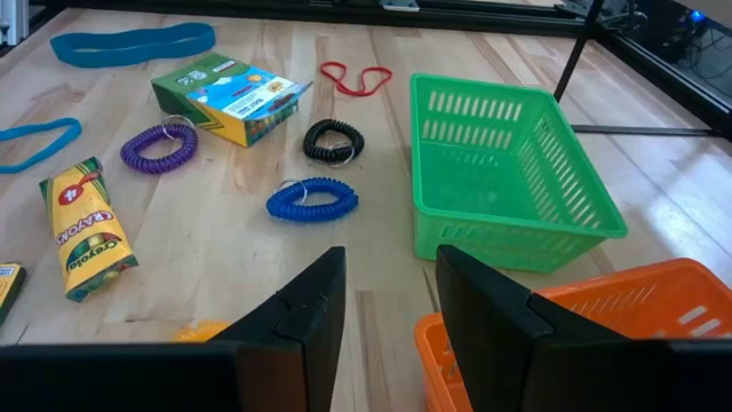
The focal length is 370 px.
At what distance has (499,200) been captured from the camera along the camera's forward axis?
28.2 cm

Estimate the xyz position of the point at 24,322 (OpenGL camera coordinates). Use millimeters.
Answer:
(-170, -59, -185)

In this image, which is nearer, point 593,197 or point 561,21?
point 593,197

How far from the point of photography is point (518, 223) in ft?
0.63

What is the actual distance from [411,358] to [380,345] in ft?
0.06

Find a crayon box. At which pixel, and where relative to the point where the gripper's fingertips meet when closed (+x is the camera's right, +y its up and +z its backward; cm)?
[231, 96], offset (-11.8, 10.5, -19.0)

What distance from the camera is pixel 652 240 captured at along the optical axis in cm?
27.0

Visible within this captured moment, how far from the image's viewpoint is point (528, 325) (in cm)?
6.3

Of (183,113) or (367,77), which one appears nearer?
(183,113)

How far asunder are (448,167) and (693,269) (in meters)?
0.17

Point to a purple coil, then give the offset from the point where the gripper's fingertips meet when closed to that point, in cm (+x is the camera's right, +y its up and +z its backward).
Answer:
(158, 147), offset (-17.1, 6.3, -17.8)

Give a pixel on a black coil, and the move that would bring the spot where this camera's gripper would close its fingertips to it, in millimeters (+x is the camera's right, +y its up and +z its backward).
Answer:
(333, 142), offset (-38, 70, -204)

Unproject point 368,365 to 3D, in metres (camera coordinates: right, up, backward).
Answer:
(0.002, -0.081, -0.188)

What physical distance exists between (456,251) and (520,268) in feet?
0.51

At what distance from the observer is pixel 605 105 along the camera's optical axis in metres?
0.41

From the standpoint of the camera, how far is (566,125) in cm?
25.9

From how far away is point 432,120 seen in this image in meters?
0.31

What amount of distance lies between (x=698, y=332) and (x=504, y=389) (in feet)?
0.58

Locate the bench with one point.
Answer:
(230, 245)

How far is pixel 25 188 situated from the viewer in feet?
0.81

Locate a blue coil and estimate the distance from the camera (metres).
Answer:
(311,199), 0.262 metres

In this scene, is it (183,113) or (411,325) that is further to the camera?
(183,113)

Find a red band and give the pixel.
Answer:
(357, 94)
